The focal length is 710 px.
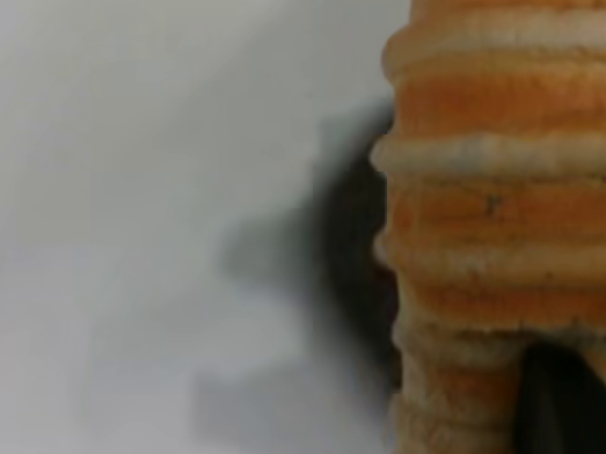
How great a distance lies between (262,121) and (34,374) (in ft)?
0.487

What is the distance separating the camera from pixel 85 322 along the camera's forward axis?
31.2cm

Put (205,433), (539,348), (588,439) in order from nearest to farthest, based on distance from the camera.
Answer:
(588,439)
(539,348)
(205,433)

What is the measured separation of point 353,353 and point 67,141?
15.7cm

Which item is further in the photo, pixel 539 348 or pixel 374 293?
pixel 374 293

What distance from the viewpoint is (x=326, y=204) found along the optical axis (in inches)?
12.36

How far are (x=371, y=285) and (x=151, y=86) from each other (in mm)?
132

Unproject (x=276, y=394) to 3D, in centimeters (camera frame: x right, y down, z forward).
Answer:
(-1.1, 7.3, 30.7)

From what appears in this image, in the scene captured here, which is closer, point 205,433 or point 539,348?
point 539,348

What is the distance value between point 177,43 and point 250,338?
0.136 meters

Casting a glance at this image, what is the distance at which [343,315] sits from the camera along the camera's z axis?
30.9cm

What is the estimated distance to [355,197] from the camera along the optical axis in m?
0.314

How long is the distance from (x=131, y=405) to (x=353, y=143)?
5.91 inches

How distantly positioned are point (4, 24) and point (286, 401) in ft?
0.687

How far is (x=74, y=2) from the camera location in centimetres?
32.5

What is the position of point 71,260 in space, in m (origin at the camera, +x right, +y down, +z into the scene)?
(-0.101, 0.015, 0.315)

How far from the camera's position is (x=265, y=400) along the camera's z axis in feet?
1.006

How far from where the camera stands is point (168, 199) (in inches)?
12.44

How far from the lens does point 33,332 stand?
0.313 meters

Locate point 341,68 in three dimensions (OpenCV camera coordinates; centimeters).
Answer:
(1.7, -7.1, 31.9)

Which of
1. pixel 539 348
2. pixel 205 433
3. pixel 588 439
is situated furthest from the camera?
pixel 205 433

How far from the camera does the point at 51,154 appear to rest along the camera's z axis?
1.048 ft

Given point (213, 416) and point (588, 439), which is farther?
point (213, 416)
